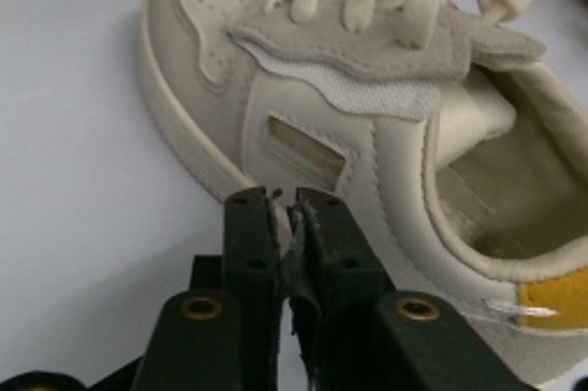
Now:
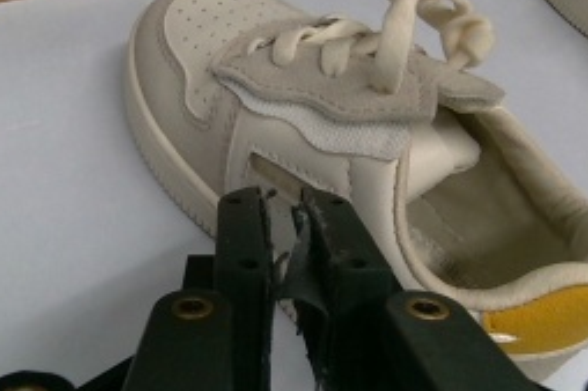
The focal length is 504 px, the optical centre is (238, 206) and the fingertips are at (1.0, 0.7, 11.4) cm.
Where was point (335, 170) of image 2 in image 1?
[358, 132]
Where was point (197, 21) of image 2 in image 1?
out of view
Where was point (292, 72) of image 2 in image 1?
[313, 30]
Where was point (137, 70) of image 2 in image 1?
[150, 35]
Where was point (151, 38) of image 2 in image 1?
[164, 0]
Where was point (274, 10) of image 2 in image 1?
out of view
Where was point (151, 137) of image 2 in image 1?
[165, 104]
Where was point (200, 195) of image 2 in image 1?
[216, 164]
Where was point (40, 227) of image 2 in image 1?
[52, 202]
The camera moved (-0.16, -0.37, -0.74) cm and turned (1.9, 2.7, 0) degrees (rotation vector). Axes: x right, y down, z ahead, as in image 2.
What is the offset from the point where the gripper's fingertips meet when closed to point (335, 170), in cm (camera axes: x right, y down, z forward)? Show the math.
Match in image 1: (358, 132)
Lens distortion: small
Without the rotation = (358, 132) rotated by (-1.9, -2.7, 0) degrees = (333, 150)
Shift in y = 150 - 170 = -20 px
Pixels from centre = 150 - 206 = -56 px
Depth = (focal length * move down - pixels from centre * move ahead) / shift = (504 * (-0.37) - (-56) * (-0.74)) / (-20) = (-186.48 - 41.44) / (-20) = -227.92 / (-20) = 11.4 cm
Right of the camera = (x - centre x) * depth / focal length = (335 - 238) * 11.4 / 504 = 2.2 cm
Down from the camera = (y - centre y) * depth / focal length = (170 - 206) * 11.4 / 504 = -0.8 cm
From the fingertips = (right, down, depth) - fingertips = (2.2, -0.8, 11.4) - (1.0, 0.7, 11.4) = (1.2, -1.5, 0.0) cm
Between the fingers? maybe
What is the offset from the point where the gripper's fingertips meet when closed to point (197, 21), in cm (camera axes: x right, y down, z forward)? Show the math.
Match in image 1: out of view, so can't triangulate
Depth by eye: about 15.6 cm
Right of the camera = (x - centre x) * depth / focal length = (197 - 238) * 15.6 / 504 = -1.3 cm
Down from the camera = (y - centre y) * depth / focal length = (21 - 206) * 15.6 / 504 = -5.7 cm
From the fingertips = (right, down, depth) - fingertips = (-1.3, -5.7, 15.6) - (1.0, 0.7, 11.4) = (-2.3, -6.4, 4.2) cm
Between the fingers? no
